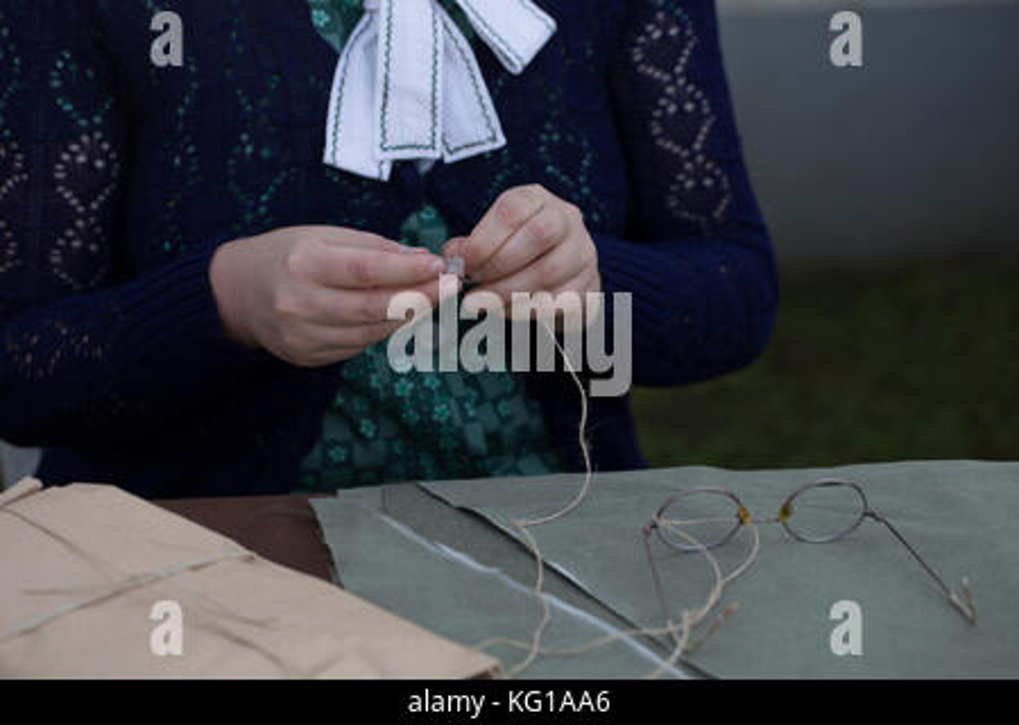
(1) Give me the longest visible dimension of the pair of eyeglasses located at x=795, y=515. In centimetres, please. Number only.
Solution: 17.0
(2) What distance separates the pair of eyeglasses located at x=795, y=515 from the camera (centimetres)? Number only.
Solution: 104.8
